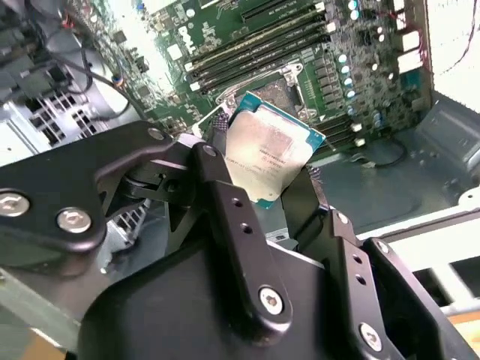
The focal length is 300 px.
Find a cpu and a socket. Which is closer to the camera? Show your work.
Cpu: pixel (266, 150), depth ≈ 14.0 cm
Socket: pixel (284, 89), depth ≈ 33.1 cm
Depths: 14.0 < 33.1
Closer to the camera: cpu
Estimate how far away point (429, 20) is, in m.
0.260
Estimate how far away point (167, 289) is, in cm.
6.1
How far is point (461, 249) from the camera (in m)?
0.255
